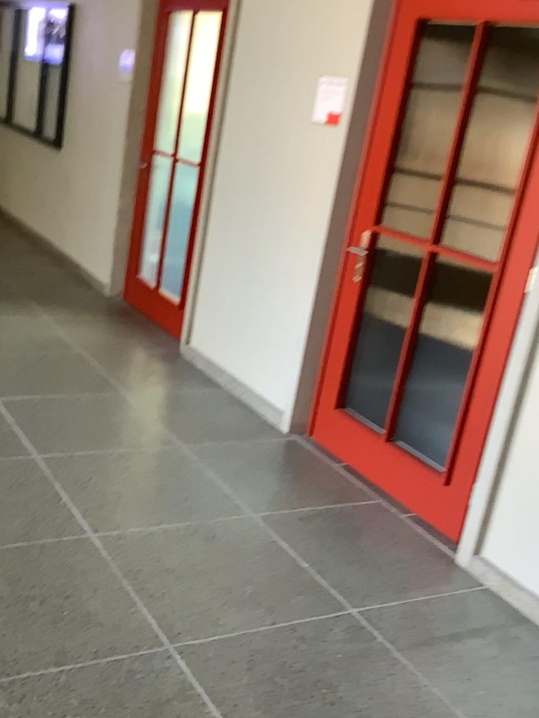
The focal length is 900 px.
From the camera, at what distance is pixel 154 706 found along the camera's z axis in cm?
236

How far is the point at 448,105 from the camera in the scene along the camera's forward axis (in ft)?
12.7

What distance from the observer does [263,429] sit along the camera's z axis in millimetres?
4431

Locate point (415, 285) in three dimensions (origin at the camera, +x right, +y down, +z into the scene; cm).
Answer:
(61, -31, 381)

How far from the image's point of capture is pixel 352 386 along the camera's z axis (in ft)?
14.1

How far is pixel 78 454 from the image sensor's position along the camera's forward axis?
374 centimetres

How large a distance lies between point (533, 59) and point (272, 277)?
1675 millimetres

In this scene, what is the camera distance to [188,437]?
4131 millimetres

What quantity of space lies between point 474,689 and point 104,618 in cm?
113

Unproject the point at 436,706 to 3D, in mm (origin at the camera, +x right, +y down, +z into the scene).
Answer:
(476, 994, 2586)

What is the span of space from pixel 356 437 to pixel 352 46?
177 cm

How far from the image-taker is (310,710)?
247 cm

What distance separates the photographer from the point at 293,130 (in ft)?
14.8

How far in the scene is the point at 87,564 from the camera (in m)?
2.96

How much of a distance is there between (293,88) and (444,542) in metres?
2.35

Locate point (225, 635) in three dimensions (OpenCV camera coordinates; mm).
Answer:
(-133, 844, 2726)
